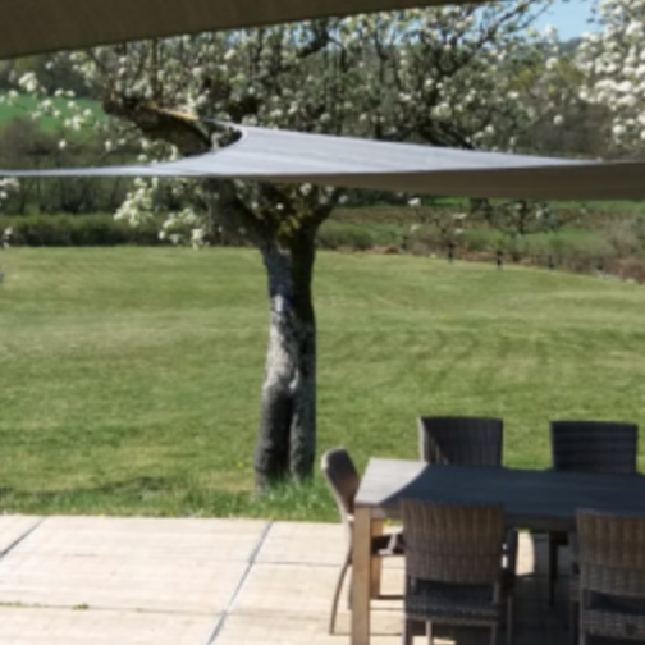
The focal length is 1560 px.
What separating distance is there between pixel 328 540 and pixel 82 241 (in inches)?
1532

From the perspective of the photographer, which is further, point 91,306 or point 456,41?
point 91,306

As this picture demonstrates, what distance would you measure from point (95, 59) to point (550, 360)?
16673 mm

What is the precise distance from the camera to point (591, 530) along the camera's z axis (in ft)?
19.8

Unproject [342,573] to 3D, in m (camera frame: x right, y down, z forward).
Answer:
(0.09, 1.07, 6.72)

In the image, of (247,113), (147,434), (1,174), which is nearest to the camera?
(1,174)

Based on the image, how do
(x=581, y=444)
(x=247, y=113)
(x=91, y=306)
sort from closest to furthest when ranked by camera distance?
1. (x=581, y=444)
2. (x=247, y=113)
3. (x=91, y=306)

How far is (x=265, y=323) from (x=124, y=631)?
1077 inches

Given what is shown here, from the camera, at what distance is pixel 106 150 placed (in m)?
14.0

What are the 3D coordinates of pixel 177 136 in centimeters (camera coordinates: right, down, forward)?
(-108, -140, 1177)

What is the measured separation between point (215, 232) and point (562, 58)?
3144 millimetres

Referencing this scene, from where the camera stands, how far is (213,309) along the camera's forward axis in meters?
37.6

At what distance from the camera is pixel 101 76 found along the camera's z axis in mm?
11709

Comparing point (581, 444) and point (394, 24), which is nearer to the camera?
point (581, 444)

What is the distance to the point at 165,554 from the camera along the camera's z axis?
814cm

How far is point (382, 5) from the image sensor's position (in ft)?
12.4

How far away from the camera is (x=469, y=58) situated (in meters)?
12.2

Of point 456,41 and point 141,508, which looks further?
point 456,41

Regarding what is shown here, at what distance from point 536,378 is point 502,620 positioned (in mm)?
18616

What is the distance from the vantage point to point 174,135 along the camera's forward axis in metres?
11.8

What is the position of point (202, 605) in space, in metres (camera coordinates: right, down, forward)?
(-0.54, 1.29, 7.25)

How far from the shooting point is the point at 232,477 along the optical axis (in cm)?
1565

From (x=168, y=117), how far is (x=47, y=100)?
8.25ft
